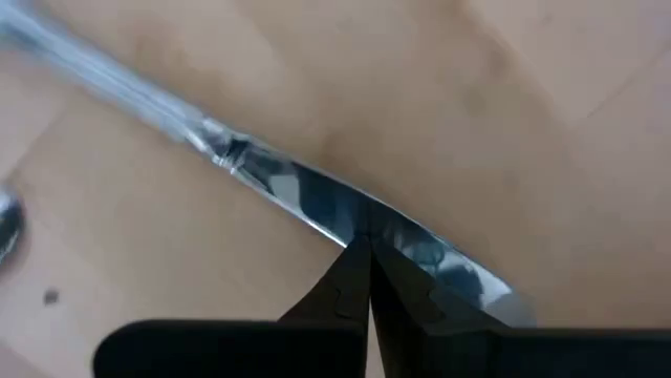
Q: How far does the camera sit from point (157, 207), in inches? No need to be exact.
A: 4 in
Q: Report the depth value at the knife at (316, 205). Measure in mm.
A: 100 mm
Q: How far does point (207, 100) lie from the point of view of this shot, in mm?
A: 96 mm
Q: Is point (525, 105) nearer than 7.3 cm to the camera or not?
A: nope
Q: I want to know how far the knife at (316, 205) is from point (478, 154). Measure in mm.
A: 50 mm
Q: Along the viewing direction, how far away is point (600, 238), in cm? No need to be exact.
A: 10 cm
